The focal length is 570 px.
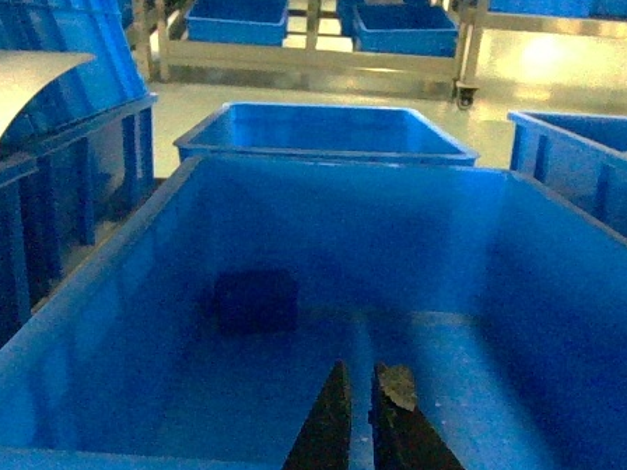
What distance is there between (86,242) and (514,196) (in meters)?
0.51

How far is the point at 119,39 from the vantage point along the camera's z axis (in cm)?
86.3

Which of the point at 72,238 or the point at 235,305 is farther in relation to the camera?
the point at 72,238

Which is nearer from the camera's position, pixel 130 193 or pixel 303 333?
pixel 303 333

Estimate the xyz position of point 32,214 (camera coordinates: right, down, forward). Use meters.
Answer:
(-0.276, -0.020, 0.557)

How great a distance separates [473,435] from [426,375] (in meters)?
0.08

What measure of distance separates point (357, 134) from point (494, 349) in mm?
541

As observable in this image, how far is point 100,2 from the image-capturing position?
0.82m

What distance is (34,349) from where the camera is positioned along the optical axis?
0.678ft

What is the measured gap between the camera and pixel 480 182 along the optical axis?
1.789 ft

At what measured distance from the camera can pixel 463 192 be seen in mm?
550

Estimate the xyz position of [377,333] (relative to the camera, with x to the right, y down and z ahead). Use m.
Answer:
(0.062, 0.097, 0.550)

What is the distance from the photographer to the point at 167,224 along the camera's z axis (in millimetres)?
398

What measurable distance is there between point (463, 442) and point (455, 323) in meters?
0.17

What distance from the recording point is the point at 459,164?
573 mm

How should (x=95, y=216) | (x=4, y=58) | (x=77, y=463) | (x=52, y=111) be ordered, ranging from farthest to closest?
(x=95, y=216) > (x=52, y=111) > (x=4, y=58) > (x=77, y=463)

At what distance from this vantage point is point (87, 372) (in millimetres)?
251

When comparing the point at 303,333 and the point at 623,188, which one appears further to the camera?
the point at 623,188

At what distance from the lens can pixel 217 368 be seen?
48.1cm

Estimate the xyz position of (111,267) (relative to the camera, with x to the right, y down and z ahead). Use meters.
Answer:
(-0.102, 0.017, 0.285)

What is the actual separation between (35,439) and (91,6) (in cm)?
73.2

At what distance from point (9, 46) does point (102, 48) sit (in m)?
0.24

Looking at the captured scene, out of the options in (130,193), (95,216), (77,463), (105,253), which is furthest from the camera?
(130,193)
